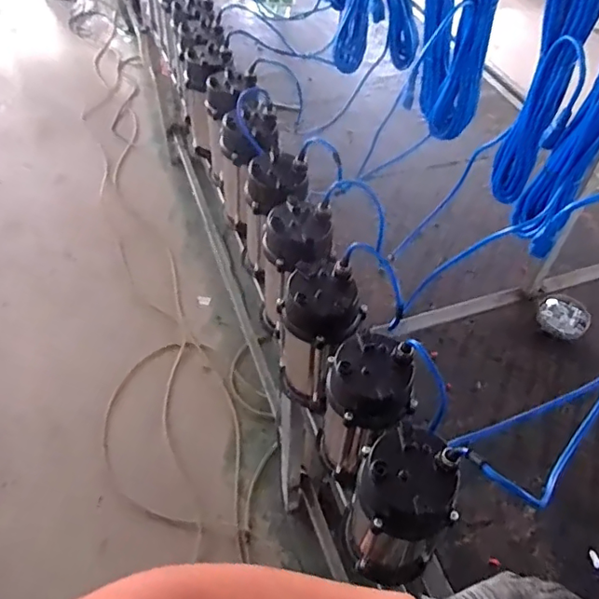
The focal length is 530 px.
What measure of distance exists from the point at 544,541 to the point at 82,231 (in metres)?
2.090

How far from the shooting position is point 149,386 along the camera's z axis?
1.839 metres

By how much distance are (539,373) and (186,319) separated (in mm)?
1366

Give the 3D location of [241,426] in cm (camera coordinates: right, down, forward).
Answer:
(-18.7, 42.0, 177.9)

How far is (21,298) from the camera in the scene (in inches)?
86.27

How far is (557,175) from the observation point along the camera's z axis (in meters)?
0.705

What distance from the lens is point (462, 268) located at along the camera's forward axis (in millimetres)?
1142

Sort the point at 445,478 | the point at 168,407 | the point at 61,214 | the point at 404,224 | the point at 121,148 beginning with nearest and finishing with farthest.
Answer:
the point at 445,478
the point at 404,224
the point at 168,407
the point at 61,214
the point at 121,148

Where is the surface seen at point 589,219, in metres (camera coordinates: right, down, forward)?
(0.757, -0.210, 1.326)

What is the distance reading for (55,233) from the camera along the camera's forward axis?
7.573 ft

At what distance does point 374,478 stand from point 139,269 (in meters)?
1.766

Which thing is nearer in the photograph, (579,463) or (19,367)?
(579,463)

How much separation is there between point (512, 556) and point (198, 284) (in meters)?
1.583

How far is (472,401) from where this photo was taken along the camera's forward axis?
97.4 cm

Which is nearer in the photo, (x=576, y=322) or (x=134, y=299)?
(x=576, y=322)

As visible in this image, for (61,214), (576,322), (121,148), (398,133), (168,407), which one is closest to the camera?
(576,322)

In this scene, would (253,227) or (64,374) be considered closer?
(253,227)

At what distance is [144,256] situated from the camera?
223.8 cm

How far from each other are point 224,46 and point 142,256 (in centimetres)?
116.1

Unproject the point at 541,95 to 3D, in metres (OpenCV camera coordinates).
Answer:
(0.334, -0.281, 0.705)

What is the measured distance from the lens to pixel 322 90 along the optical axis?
168.4 centimetres

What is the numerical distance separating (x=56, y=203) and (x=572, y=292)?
6.947ft

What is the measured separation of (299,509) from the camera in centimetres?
156.0
